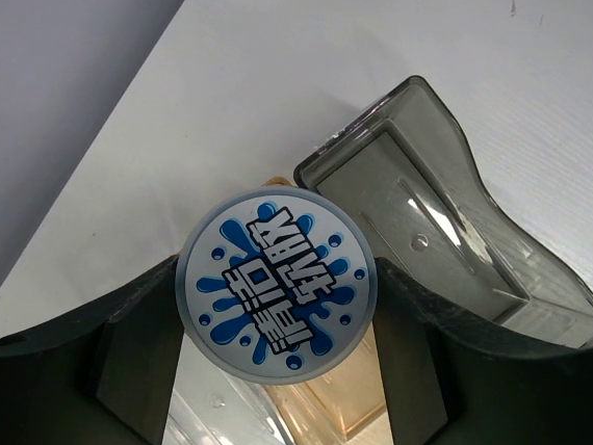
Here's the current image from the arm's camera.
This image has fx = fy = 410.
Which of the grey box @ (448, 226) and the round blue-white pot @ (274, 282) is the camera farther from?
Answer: The grey box.
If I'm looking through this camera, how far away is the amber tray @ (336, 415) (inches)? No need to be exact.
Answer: About 10 inches.
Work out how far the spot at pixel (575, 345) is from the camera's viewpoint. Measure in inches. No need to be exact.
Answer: About 8 inches.
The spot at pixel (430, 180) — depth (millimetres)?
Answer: About 258 millimetres.
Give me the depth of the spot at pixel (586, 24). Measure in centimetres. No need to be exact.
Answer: About 26 centimetres.
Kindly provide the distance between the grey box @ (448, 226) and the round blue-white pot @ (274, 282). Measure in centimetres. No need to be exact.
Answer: About 17 centimetres.
